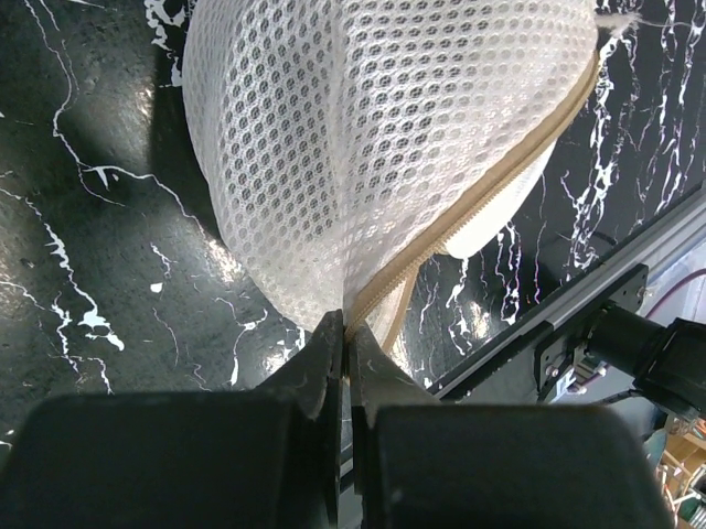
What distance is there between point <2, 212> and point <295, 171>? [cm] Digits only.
12.2
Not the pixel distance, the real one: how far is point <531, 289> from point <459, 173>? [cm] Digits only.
32.2
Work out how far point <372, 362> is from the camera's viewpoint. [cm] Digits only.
9.8
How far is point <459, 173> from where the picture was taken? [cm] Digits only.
11.4
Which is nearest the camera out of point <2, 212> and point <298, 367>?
point <298, 367>
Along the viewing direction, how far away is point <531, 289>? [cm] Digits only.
40.2
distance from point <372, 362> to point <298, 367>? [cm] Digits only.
1.7
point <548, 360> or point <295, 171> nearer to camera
point <295, 171>
